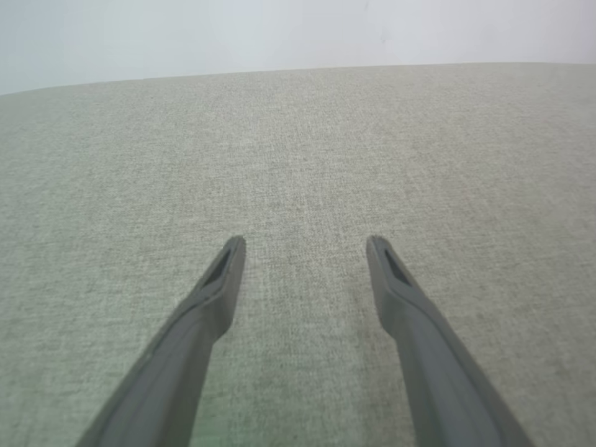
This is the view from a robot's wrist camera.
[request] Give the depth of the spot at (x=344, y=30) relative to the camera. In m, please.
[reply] about 0.474 m
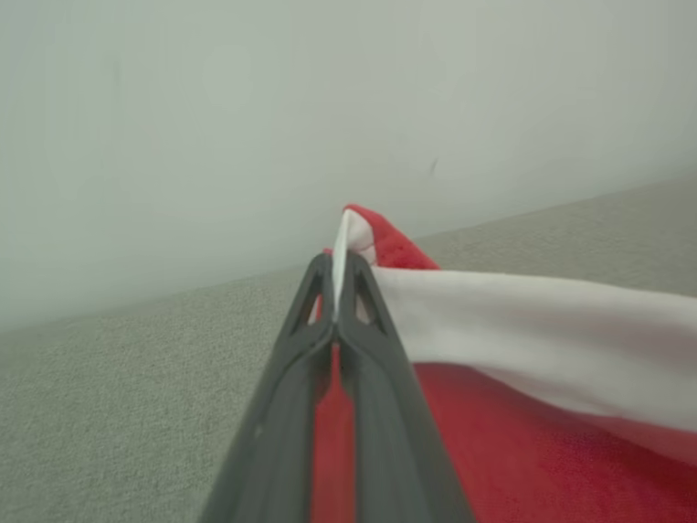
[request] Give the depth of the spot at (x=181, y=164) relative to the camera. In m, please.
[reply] about 0.415 m
